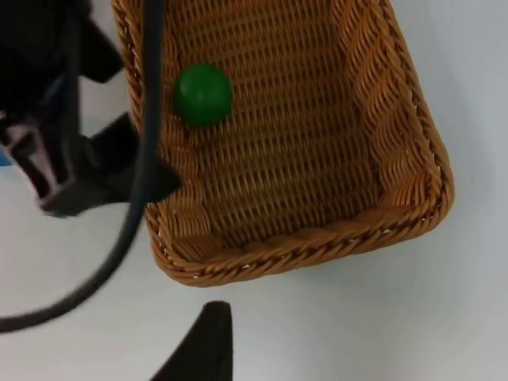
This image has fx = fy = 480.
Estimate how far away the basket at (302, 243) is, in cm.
31.0
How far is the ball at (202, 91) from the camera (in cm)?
34.3
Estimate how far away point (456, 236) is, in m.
0.353
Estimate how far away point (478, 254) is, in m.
0.349
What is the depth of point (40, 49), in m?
0.195
